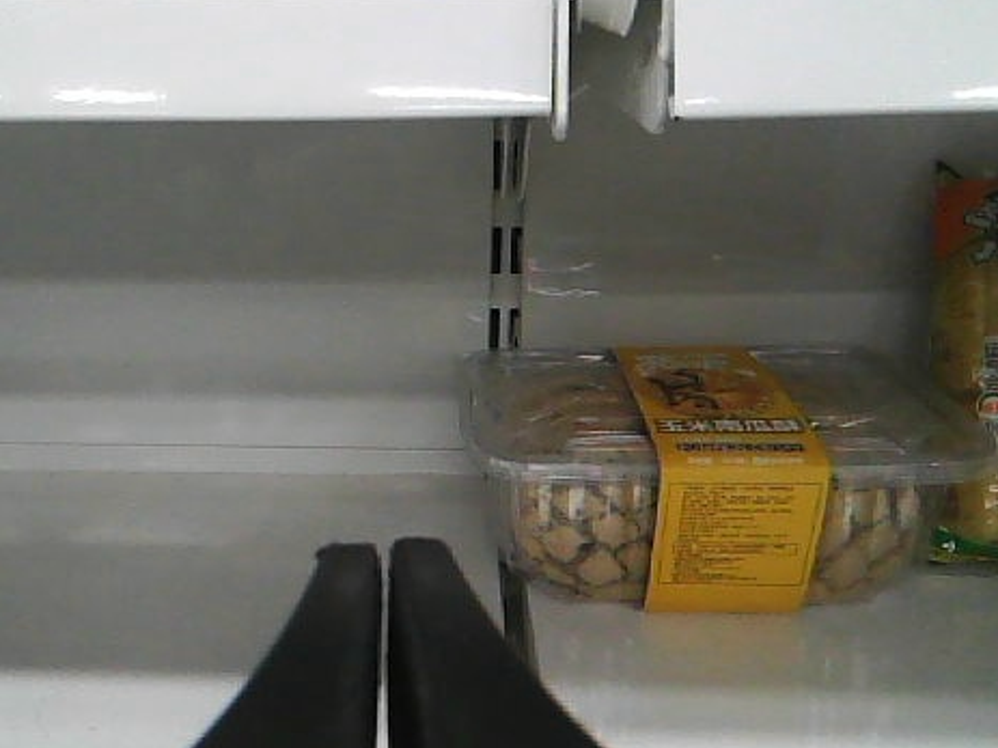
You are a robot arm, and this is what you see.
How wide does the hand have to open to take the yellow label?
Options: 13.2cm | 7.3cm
7.3cm
